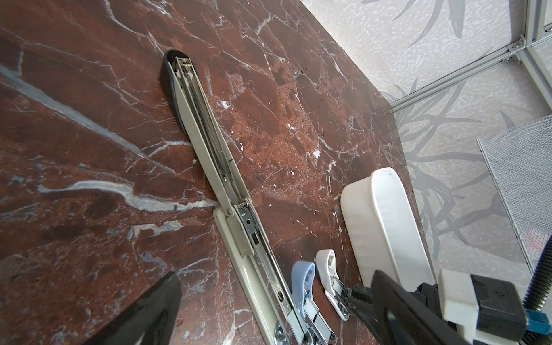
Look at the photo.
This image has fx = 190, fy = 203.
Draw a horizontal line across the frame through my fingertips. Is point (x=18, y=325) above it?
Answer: No.
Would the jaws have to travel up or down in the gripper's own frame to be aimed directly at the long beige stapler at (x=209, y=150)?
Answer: For pointing at the long beige stapler at (x=209, y=150), the required vertical shift in the gripper's frame is up.
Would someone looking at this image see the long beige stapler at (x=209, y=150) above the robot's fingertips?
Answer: Yes.
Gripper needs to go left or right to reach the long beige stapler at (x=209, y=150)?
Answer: That's left.
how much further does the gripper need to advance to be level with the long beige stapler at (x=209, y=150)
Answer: The long beige stapler at (x=209, y=150) is 10 cm ahead.
